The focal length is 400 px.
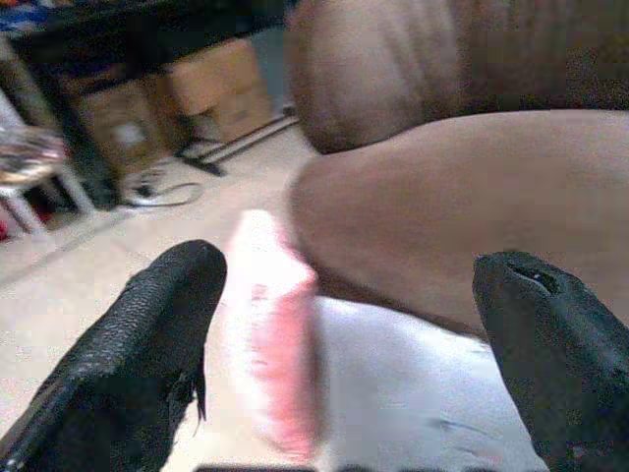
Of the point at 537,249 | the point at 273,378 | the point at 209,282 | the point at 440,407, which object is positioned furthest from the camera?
the point at 273,378

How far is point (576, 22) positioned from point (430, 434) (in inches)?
26.14

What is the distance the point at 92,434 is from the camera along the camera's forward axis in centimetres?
5.6

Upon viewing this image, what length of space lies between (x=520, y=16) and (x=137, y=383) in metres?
0.804

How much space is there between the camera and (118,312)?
66 millimetres

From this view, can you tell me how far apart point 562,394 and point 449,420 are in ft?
1.053

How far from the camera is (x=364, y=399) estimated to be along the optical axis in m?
0.408

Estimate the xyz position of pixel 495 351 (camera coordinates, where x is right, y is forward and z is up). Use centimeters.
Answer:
(4.1, 9.1, -2.6)

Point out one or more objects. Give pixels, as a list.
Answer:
- floor [163,186]

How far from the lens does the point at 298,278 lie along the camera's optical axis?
546mm

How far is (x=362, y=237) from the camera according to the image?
20.08 inches

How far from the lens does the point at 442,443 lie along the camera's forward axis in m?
0.352

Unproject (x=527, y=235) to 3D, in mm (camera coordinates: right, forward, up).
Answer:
(228, 434, 0)

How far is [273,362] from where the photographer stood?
0.594m

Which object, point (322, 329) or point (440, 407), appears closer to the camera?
point (440, 407)

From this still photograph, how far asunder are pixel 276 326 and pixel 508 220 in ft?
1.086

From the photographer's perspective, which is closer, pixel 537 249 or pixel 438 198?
pixel 537 249

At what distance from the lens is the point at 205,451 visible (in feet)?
2.339
